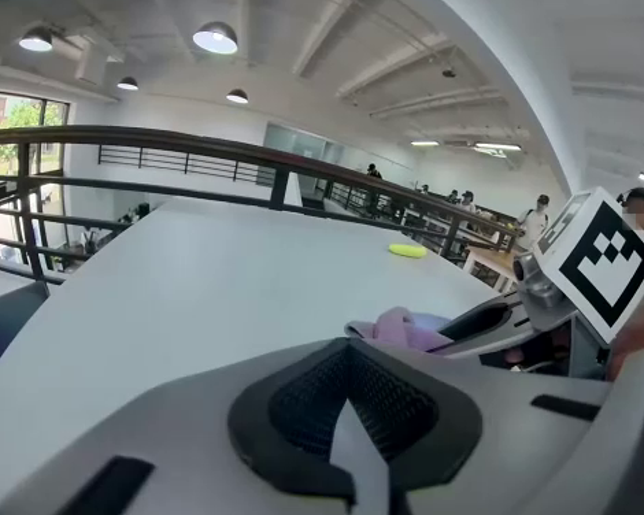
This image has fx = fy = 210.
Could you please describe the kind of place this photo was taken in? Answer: It is a bright, open indoor space with white walls, hanging lamps and dark railings.
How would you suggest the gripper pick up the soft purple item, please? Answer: Pinch a raised fold of it gently between the fingers and lift it slowly.
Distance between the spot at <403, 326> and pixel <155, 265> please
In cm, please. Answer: Estimated: 37 centimetres.
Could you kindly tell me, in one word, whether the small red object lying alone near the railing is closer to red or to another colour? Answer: Yellow
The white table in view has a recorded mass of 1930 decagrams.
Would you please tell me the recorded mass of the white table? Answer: 1930 decagrams
